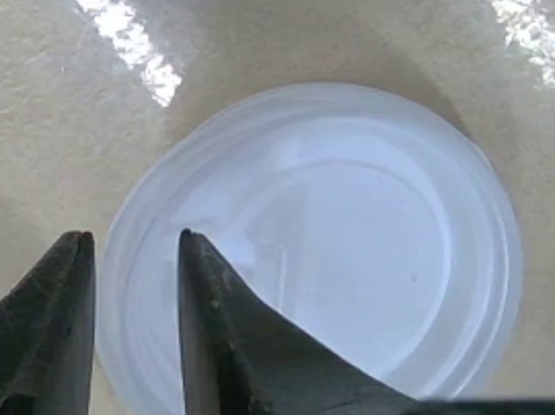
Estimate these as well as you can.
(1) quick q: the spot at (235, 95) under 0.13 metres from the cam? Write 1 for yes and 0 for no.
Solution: 0
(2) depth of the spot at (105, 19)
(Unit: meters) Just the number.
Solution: 0.202
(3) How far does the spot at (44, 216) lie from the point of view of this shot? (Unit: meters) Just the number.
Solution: 0.230
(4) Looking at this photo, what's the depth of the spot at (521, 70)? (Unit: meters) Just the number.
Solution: 0.204
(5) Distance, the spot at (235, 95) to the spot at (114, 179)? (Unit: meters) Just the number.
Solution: 0.043
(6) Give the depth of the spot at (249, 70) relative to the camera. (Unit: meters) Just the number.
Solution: 0.207
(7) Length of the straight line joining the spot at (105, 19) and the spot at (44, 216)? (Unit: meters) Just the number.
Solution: 0.064
